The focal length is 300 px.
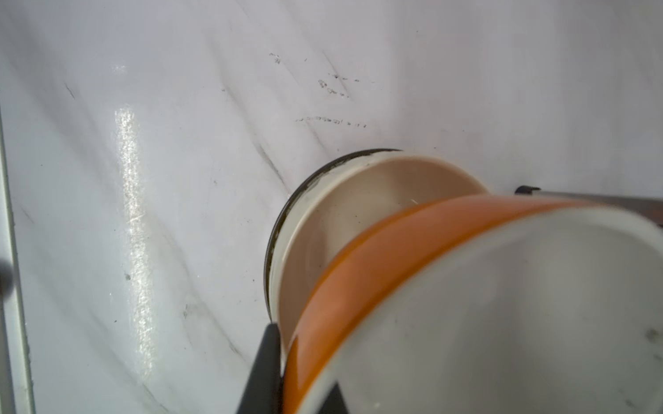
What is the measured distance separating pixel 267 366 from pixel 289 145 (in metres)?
0.141

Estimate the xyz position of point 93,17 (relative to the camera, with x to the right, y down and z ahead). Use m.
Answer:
(-0.146, -0.108, 0.152)

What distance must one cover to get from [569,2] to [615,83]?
68mm

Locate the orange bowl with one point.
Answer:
(448,269)

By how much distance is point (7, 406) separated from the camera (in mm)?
173

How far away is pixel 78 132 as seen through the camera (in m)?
0.159

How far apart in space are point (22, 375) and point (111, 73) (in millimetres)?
187

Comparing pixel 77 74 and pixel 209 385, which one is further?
pixel 209 385

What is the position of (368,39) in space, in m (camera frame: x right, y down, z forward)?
(0.024, -0.108, 0.198)

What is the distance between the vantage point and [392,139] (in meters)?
0.211

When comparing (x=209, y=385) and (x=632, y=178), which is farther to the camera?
(x=632, y=178)

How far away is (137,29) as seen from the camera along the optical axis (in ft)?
0.523

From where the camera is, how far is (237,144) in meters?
0.185

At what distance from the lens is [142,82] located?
0.165m

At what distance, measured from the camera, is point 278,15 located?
18.0cm

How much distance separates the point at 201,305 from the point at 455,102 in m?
0.220

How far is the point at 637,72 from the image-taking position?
0.255m

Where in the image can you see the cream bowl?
(334, 214)
